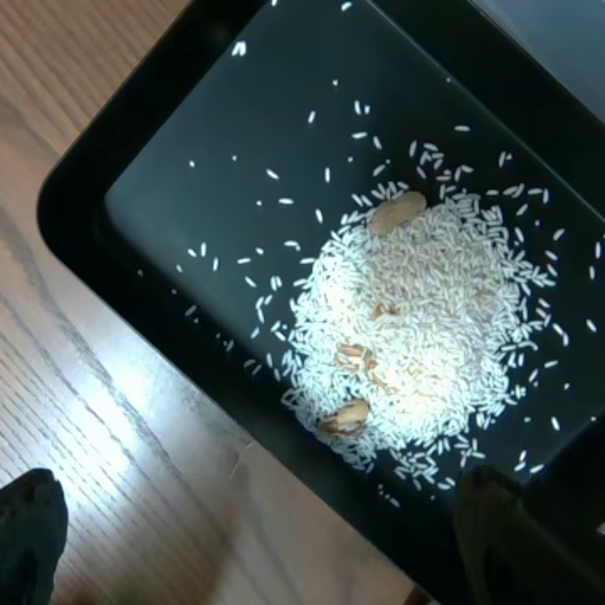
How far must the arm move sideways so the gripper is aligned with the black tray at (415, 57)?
Probably 7.4 cm right.

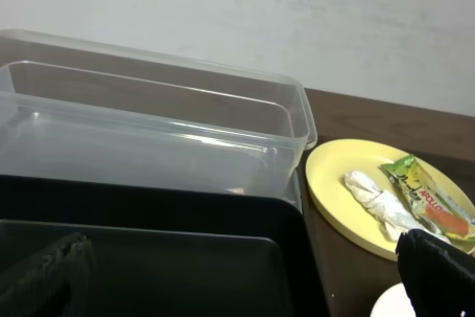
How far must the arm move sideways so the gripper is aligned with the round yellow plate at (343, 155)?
Probably 12.5 cm right.

